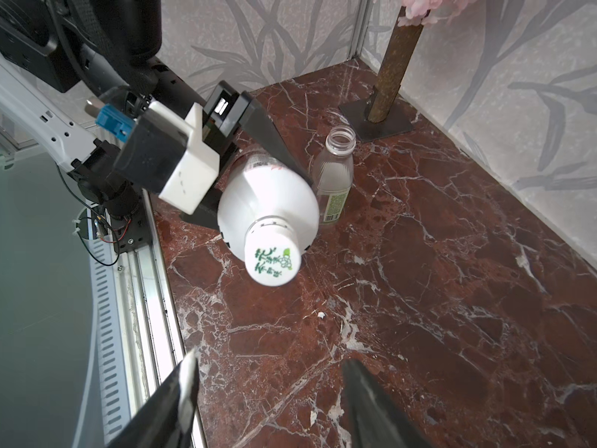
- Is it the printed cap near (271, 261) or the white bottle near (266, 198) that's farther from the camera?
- The white bottle.
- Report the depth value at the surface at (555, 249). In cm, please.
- 52.9 cm.
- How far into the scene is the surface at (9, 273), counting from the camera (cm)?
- 41.3 cm.
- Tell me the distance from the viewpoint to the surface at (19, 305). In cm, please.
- 38.9 cm.
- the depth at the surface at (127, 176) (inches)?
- 4.7 in.
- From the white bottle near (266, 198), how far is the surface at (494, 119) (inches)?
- 25.9 in.
